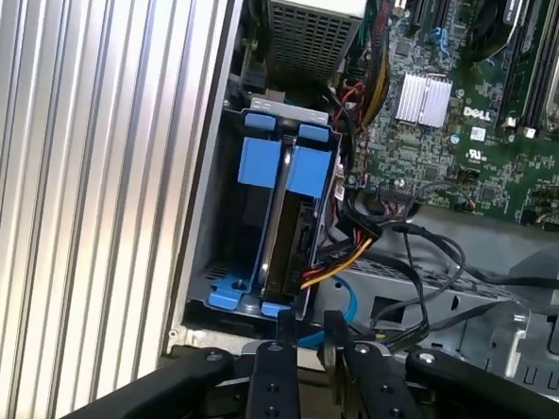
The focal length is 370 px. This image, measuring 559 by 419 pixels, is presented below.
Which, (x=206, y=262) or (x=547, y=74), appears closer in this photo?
(x=206, y=262)

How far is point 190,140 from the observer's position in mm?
376

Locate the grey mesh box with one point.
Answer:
(312,30)

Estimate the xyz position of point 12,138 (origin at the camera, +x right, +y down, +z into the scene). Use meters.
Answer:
(-0.267, -0.071, 0.375)

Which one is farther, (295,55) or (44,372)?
(44,372)

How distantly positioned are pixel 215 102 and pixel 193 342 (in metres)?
0.131

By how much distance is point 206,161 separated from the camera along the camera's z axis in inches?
7.90

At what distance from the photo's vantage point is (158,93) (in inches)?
14.68

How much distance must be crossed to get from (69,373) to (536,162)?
0.517m

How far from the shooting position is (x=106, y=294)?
0.385m

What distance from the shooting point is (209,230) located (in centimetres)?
25.9

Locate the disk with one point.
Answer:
[281,215]

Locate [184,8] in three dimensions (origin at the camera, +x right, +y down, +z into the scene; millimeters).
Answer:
(-93, -196, 368)

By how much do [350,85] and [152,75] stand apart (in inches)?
7.63

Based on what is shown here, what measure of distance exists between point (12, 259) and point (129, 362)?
160mm

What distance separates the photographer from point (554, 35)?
33.6 cm

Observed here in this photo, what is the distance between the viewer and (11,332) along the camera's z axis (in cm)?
38.5

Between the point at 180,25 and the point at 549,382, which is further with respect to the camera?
the point at 180,25

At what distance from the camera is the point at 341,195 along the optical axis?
1.027 feet
